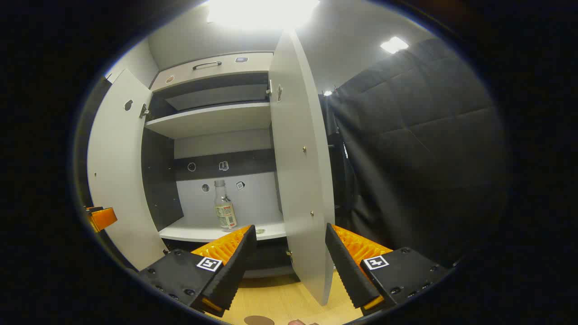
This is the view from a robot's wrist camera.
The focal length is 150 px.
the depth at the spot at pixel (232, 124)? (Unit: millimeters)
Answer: roughly 555 millimeters
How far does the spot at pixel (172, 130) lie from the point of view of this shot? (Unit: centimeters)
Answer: roughly 44.2 centimeters
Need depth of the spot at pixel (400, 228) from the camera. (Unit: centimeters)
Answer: roughly 61.2 centimeters
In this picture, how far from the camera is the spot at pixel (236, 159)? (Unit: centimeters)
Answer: roughly 68.1 centimeters
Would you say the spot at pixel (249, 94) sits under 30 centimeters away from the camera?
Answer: no
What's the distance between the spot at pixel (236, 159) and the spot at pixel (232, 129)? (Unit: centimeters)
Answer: roughly 17.3 centimeters
